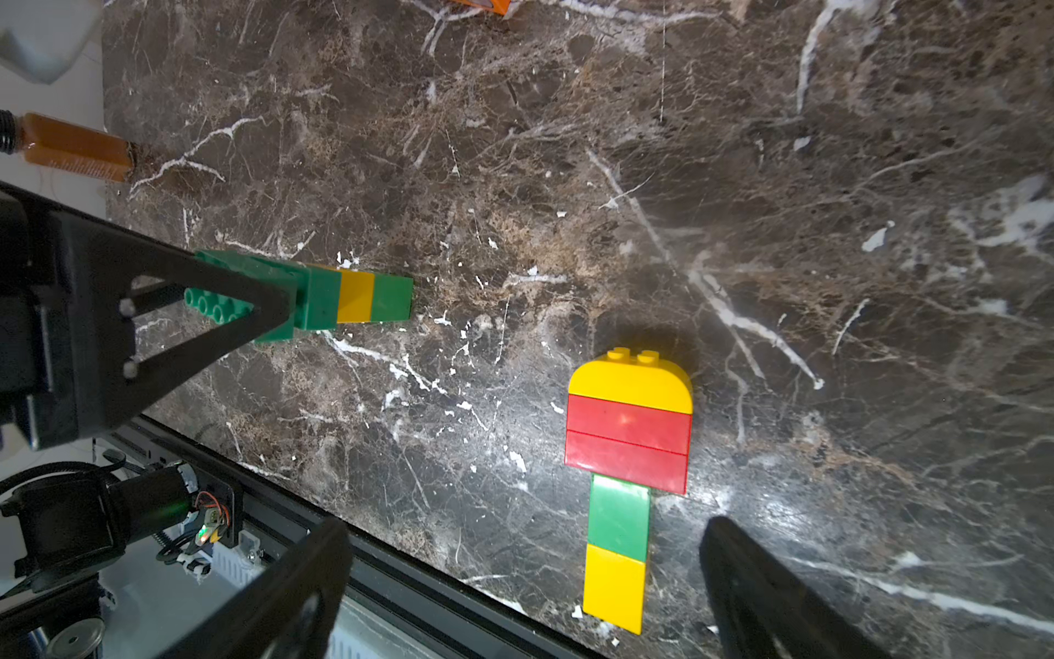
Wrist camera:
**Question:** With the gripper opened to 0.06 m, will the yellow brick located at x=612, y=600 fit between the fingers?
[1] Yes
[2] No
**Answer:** 1

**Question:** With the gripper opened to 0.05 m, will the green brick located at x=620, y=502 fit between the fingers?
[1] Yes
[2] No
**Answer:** 1

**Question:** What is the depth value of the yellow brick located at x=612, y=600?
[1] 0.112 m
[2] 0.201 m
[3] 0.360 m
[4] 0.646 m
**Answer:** 2

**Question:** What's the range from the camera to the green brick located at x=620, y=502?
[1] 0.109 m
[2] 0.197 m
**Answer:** 2

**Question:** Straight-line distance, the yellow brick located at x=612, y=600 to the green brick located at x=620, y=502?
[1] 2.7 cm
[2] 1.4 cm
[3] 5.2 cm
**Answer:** 3

